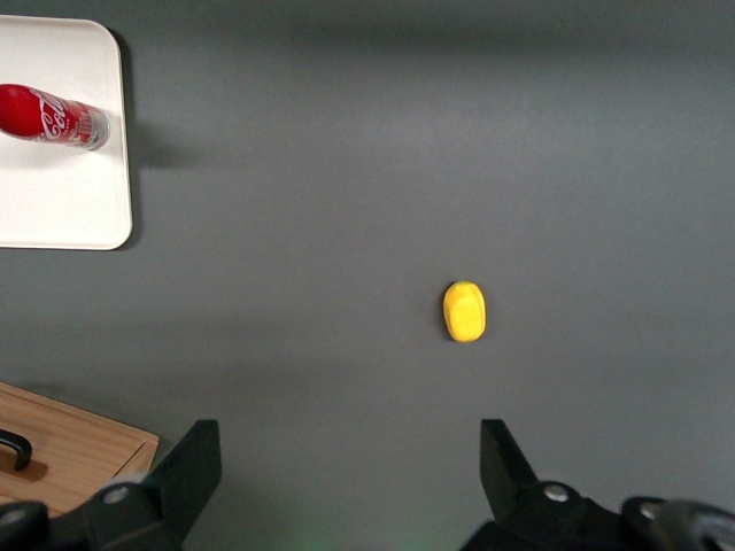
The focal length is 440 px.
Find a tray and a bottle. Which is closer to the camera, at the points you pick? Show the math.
Tray: at (64, 195), depth ≈ 54.7 cm
Bottle: at (35, 115), depth ≈ 41.8 cm
Depths: 41.8 < 54.7
Closer: bottle
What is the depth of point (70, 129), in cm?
46.9
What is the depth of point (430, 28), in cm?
53.0
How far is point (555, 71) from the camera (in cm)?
54.6
